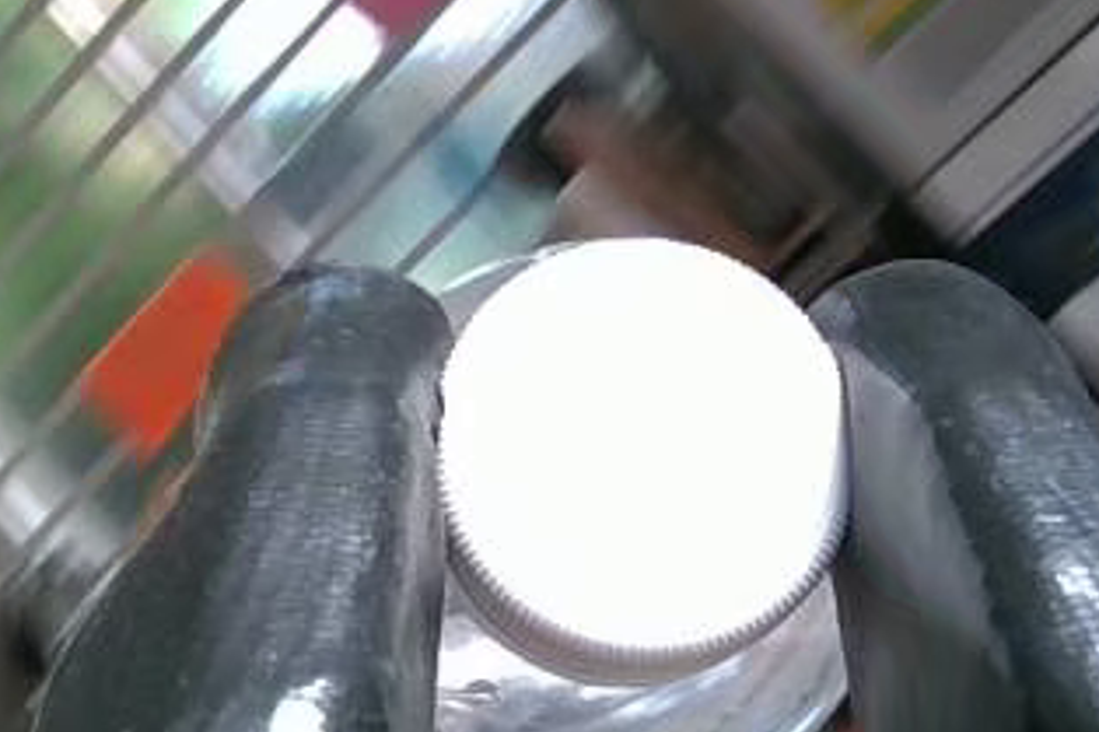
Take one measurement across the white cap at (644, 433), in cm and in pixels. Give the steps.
True span ≈ 2.9 cm
Endpoints: (644, 243), (644, 681)
Span in pixels = 681 − 243 = 438 px
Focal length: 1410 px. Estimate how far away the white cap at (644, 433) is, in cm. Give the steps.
Depth = focal length × true span / span in pixels = 1410 × 2.9 / 438 = 9.3 cm
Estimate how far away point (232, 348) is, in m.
0.093
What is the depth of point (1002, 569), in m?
0.065
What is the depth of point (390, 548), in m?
0.069
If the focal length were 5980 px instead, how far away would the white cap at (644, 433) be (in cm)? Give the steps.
Depth = focal length × true span / span in pixels = 5980 × 2.9 / 438 = 39.6 cm
